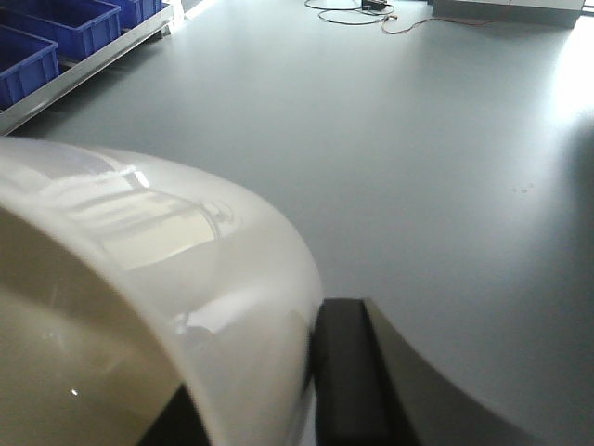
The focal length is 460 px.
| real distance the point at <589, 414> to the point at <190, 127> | 175.0cm |
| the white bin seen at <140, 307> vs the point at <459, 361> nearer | the white bin seen at <140, 307> |
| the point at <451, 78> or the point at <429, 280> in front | the point at <429, 280> |
